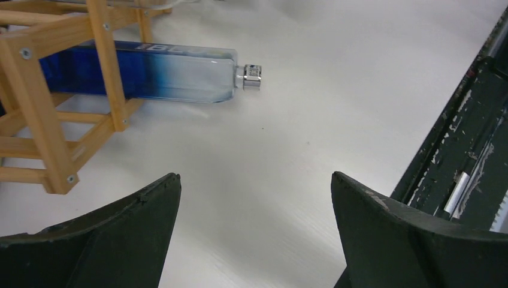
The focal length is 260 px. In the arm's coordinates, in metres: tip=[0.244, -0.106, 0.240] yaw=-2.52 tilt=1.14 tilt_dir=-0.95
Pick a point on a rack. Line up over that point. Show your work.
Rack: at (57, 30)
Going straight down, the gripper lands at: (258, 197)
Offset right in the picture ~ -0.160 m
Offset up in the picture ~ 0.123 m
Picture right, in the arm's axes = (cos(yaw), sin(yaw)) = (cos(-2.52), sin(-2.52)) = (-0.813, -0.582)
Picture up, in the arm's axes = (-sin(yaw), cos(yaw)) = (0.582, -0.813)
Move = offset right * picture right + offset up * picture up = -0.160 * (-0.813, -0.582) + 0.123 * (0.582, -0.813) = (0.202, -0.007) m
Target = tip + move = (0.244, -0.106) + (0.202, -0.007) = (0.446, -0.113) m
Distance to move = sqrt(0.202**2 + (-0.007)**2) = 0.202 m
Already lined up (within 0.02 m)? 0.202 >= 0.02, so no
